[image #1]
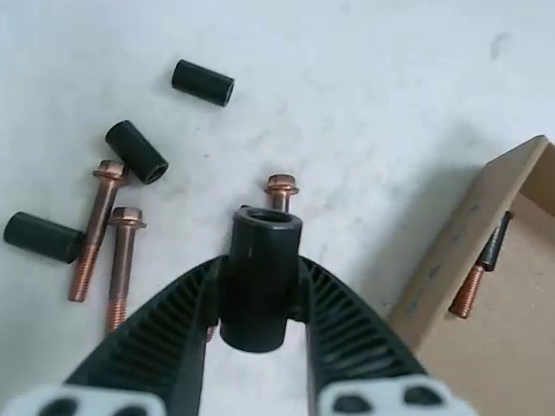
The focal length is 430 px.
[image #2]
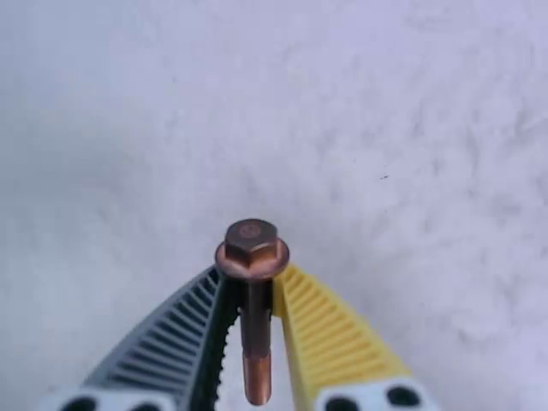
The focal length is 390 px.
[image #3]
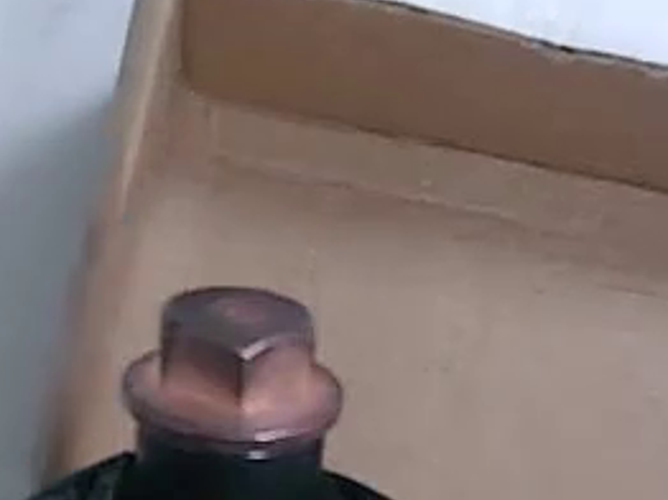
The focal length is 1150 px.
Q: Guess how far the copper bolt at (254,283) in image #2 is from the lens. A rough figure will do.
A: The camera is 111 mm from the copper bolt at (254,283) in image #2.
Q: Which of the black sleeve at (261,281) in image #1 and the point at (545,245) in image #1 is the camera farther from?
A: The point at (545,245) in image #1 is farther.
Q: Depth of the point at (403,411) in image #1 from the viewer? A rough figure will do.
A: About 74 mm from the camera.
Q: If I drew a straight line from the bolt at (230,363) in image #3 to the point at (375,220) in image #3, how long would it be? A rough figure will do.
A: About 97 mm, straight-line.
